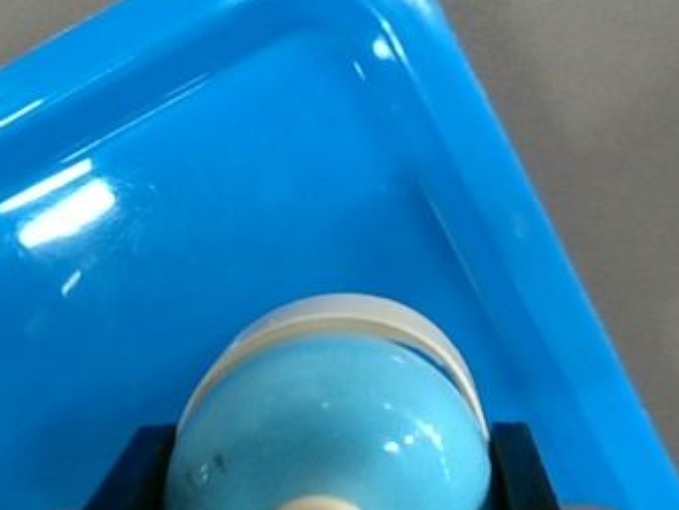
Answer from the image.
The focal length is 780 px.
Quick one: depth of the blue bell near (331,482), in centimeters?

It's 12.2 centimeters away.

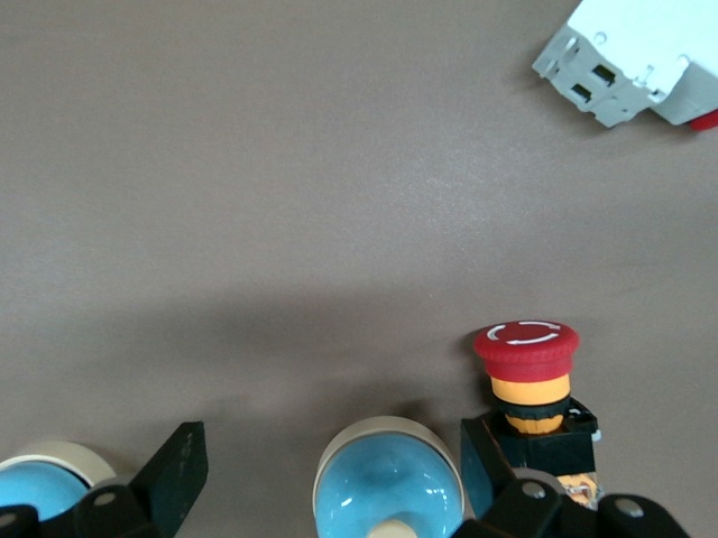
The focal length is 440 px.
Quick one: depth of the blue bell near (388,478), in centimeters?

It's 15.8 centimeters away.

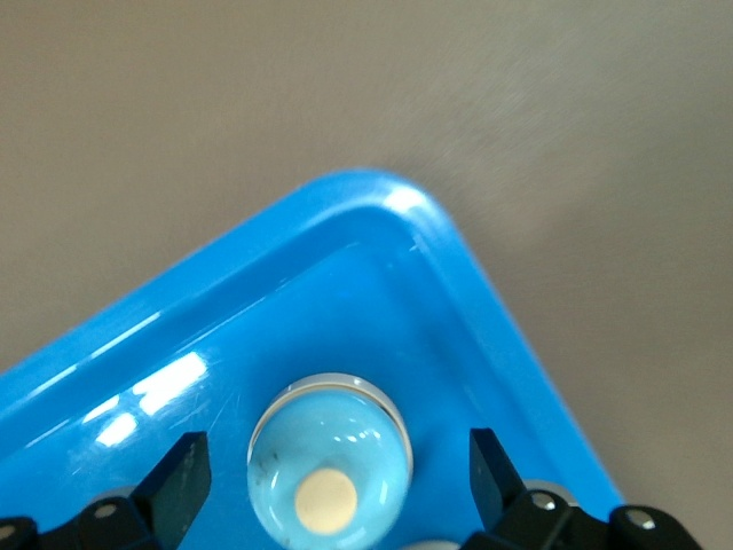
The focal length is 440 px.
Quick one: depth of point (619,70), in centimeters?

It's 18.9 centimeters away.

